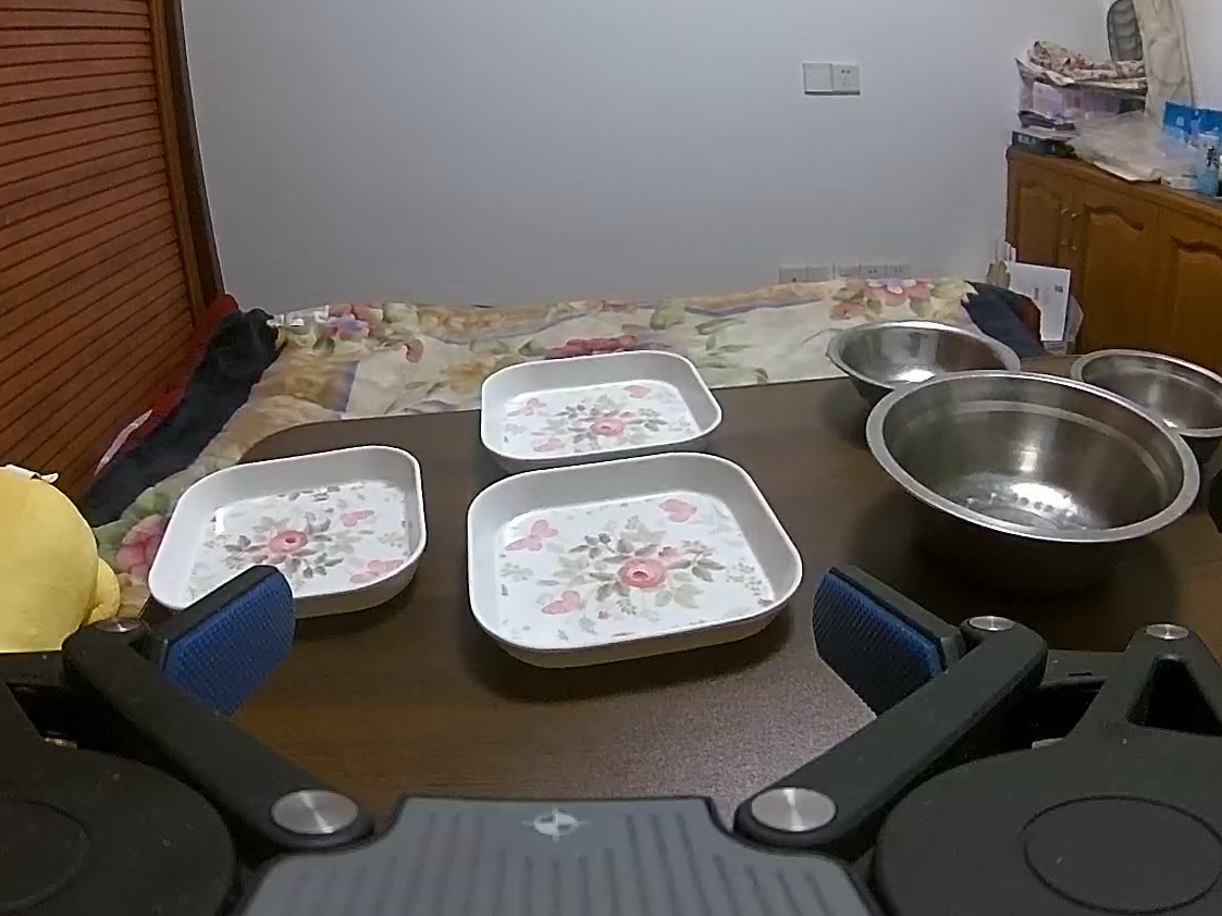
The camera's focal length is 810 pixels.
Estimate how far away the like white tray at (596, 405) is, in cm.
52.6
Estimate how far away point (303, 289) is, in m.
2.313
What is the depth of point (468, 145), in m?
2.152
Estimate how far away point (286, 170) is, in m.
2.178
